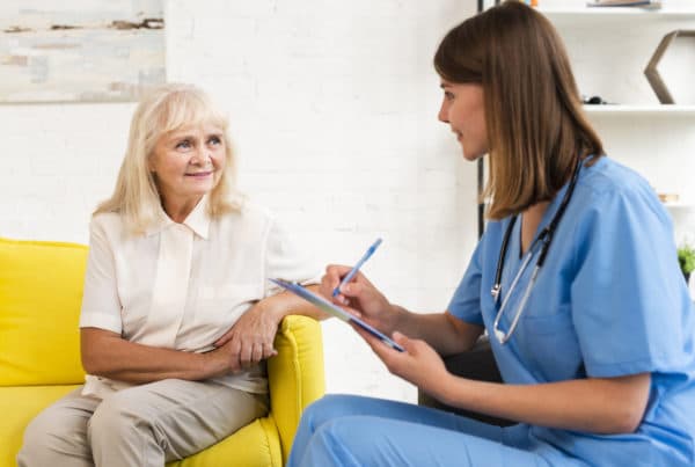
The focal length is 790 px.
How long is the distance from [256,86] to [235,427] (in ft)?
4.97

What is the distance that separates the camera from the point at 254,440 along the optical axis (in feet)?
5.74

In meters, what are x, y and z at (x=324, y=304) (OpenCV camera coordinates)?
(-0.04, 0.11, 1.23)

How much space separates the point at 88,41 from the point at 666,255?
2.38 meters

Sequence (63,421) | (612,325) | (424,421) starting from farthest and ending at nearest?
1. (63,421)
2. (424,421)
3. (612,325)

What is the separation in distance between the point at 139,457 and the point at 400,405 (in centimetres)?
55

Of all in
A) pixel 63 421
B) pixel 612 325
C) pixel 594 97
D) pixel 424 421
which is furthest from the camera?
pixel 594 97

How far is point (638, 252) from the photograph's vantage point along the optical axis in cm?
113

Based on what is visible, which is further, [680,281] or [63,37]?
[63,37]

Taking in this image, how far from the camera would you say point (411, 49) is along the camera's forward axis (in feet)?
9.66

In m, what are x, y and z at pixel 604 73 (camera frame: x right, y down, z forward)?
(0.97, -0.60, 2.98)

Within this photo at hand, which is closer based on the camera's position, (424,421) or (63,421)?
(424,421)

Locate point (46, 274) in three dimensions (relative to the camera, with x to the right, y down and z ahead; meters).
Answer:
(-0.85, 0.11, 2.24)

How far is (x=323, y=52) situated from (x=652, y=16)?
3.89 feet

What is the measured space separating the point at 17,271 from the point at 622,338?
1.74 m

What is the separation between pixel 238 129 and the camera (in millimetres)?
2955

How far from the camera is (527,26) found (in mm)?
1245

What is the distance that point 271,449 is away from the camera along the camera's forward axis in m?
1.75

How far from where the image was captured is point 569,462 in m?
1.20

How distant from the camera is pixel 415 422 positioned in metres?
1.40

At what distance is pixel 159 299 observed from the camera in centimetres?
187

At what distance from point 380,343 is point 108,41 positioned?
2082 millimetres

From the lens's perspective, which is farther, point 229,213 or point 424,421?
point 229,213
